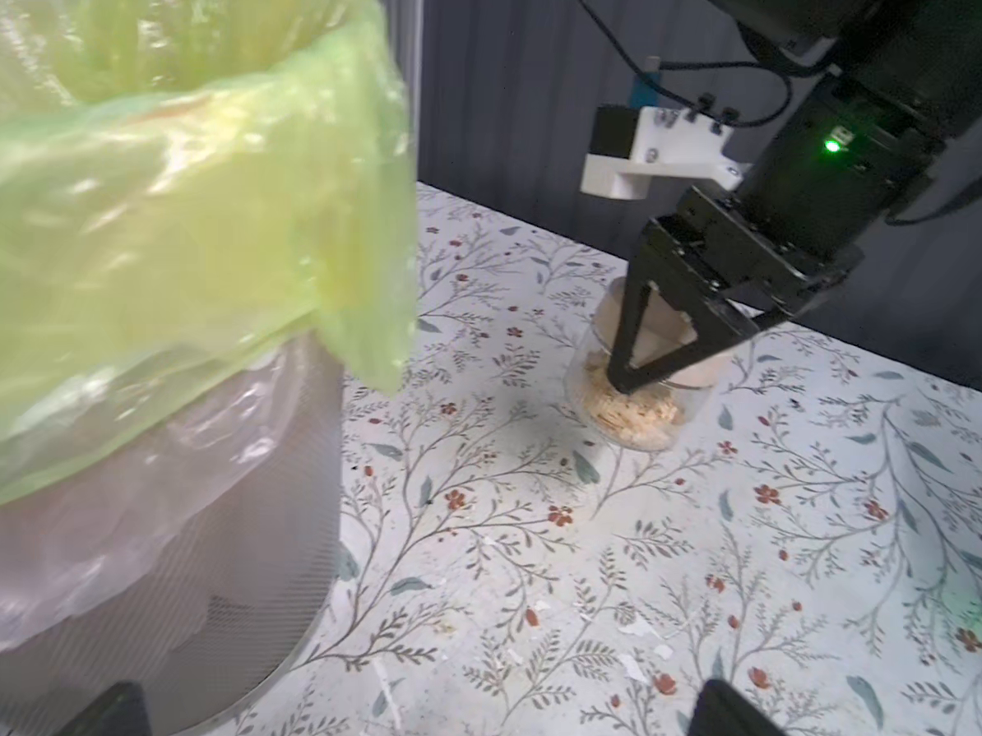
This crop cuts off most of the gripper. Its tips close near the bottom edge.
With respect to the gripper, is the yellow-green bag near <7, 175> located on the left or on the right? Left.
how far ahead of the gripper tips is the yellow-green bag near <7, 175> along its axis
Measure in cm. 3.7 cm.
